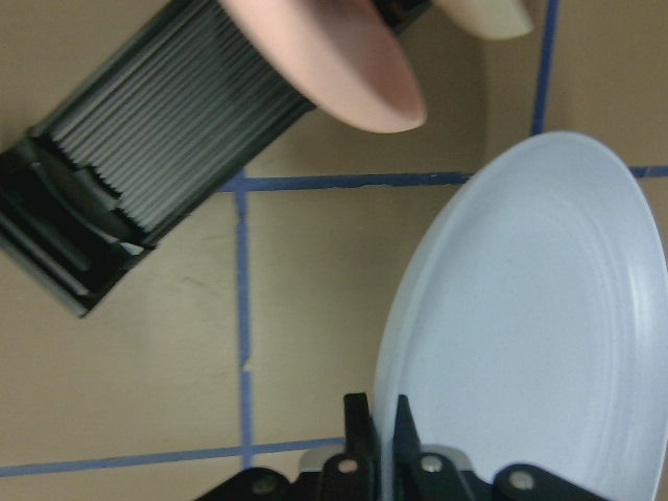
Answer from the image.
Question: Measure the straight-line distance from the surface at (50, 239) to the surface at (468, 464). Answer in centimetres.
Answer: 28.7

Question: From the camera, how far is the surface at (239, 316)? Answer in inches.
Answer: 15.7

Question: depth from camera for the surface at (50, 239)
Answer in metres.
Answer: 0.303

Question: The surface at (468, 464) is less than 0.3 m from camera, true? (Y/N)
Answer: Y

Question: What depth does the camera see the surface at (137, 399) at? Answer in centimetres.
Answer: 40.6

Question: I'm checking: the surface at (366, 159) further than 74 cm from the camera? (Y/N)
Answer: N

